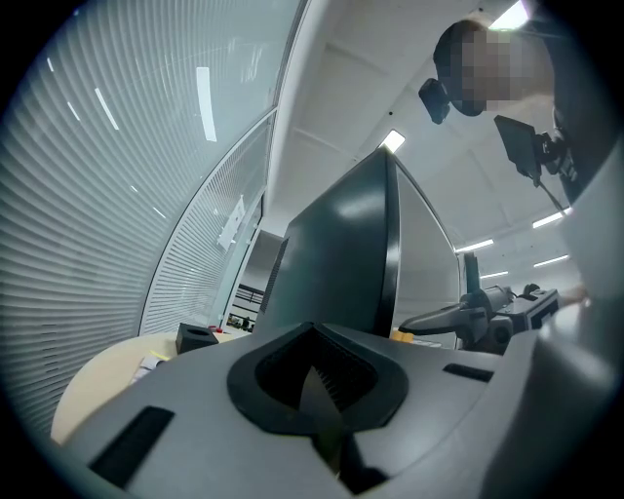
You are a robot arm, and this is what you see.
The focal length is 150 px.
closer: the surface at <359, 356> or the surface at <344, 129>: The surface at <359, 356>
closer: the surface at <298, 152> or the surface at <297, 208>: The surface at <298, 152>
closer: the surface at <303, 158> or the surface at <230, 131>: The surface at <230, 131>
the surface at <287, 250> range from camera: 0.35 m
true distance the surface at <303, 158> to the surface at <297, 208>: 1.09 m
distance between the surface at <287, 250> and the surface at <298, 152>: 2.74 m
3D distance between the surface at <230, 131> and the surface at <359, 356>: 1.07 m
